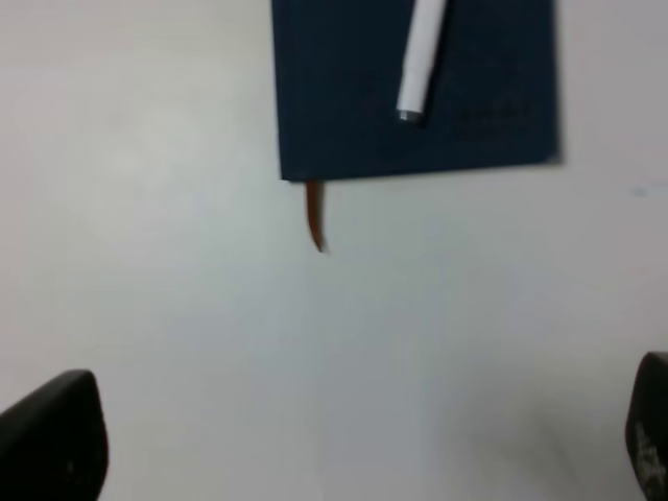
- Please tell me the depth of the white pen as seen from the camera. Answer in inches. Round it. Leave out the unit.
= 14
